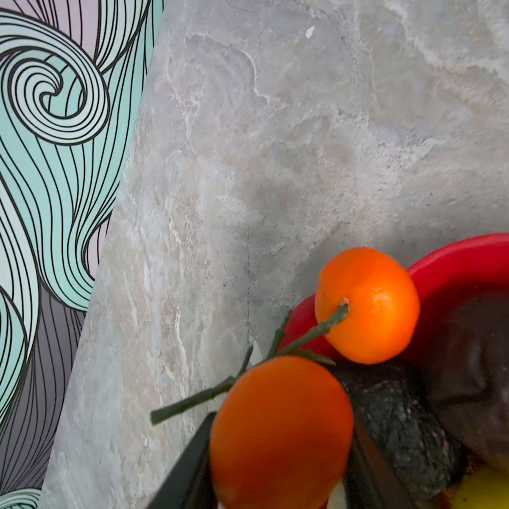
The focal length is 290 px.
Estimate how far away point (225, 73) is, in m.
0.280
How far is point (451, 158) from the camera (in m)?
0.158
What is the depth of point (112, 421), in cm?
37.3
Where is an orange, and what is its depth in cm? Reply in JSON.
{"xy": [282, 425], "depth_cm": 7.2}
